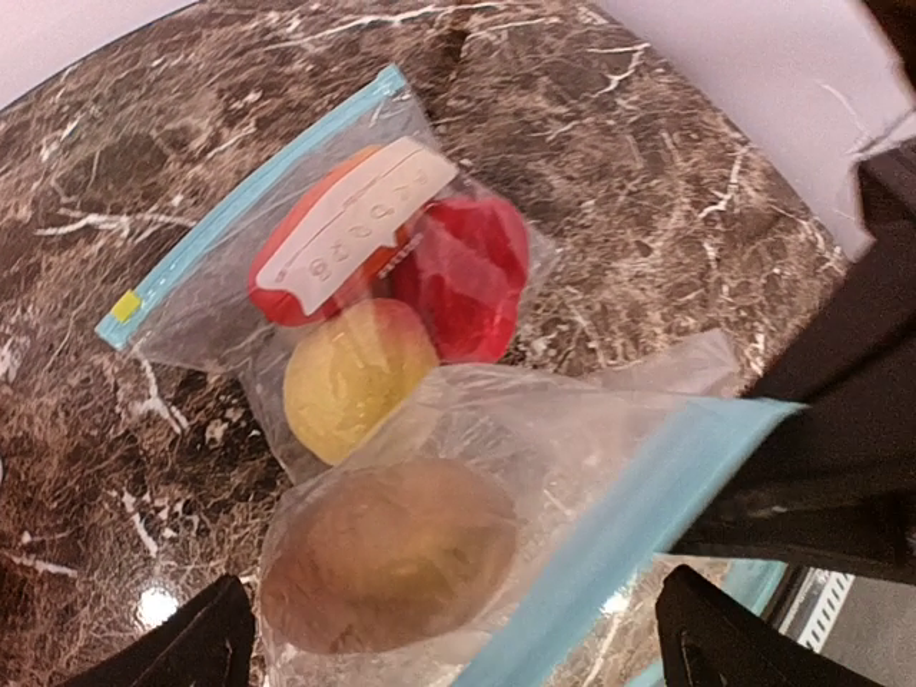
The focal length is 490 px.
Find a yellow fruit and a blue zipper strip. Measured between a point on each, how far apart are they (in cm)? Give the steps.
Yellow fruit: pixel (361, 364), depth ≈ 20.2 cm
Blue zipper strip: pixel (166, 275), depth ≈ 21.0 cm
Difference across the image ≈ 10.8 cm
Depth difference = 21.0 - 20.2 = 0.8 cm
Distance = √(difference across the image² + depth difference²) = √(10.8² + 0.8²) = 10.8 cm
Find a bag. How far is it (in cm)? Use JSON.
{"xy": [361, 265], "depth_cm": 20.5}
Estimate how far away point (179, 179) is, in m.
0.29
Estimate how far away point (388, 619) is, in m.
0.11
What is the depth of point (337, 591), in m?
0.12
